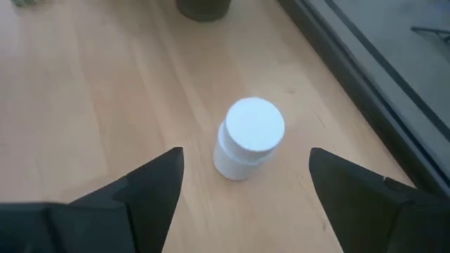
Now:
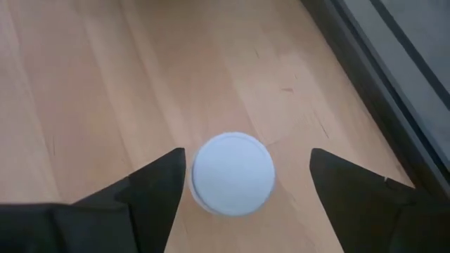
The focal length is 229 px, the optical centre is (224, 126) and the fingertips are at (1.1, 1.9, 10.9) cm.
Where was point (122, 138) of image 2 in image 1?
[159, 126]
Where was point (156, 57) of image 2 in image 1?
[185, 65]
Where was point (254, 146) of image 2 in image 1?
[269, 108]
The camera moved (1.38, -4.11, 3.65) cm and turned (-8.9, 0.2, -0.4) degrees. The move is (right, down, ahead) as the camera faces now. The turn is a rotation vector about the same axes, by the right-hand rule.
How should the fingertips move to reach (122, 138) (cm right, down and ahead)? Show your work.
In image 1: (159, 126)
Lens distortion: small
Without the rotation = (159, 126) rotated by (8.9, -0.2, 0.4) degrees = (157, 90)
Shift in y = 90 - 138 = -48 px
Pixels from centre = 90 - 126 = -36 px
Depth = (focal length * move down - pixels from centre * move ahead) / shift = (229 * (-4.11) - (-36) * 3.65) / (-48) = (-941.19 - (-131.4)) / (-48) = -809.79 / (-48) = 16.9 cm
Right of the camera = (x - centre x) * depth / focal length = (122 - 224) * 16.9 / 229 = -7.5 cm
Down from the camera = (y - centre y) * depth / focal length = (138 - 126) * 16.9 / 229 = 0.9 cm
From the fingertips = (right, down, depth) - fingertips = (-7.5, 0.9, 16.9) - (1.1, 1.9, 10.9) = (-8.6, -1.0, 6.0) cm
Would closing now pinch that exact spot? no
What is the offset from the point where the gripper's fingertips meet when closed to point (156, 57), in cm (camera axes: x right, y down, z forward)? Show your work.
In image 1: (185, 65)
Lens distortion: small
Without the rotation = (185, 65) rotated by (8.9, -0.2, 0.4) degrees = (183, 25)
Shift in y = 25 - 57 = -32 px
Pixels from centre = 25 - 126 = -101 px
Depth = (focal length * move down - pixels from centre * move ahead) / shift = (229 * (-4.11) - (-101) * 3.65) / (-32) = (-941.19 - (-368.65)) / (-32) = -572.54 / (-32) = 17.9 cm
Right of the camera = (x - centre x) * depth / focal length = (156 - 224) * 17.9 / 229 = -5.3 cm
Down from the camera = (y - centre y) * depth / focal length = (57 - 126) * 17.9 / 229 = -5.4 cm
From the fingertips = (right, down, depth) - fingertips = (-5.3, -5.4, 17.9) - (1.1, 1.9, 10.9) = (-6.4, -7.3, 7.0) cm
Would closing now pinch that exact spot? no
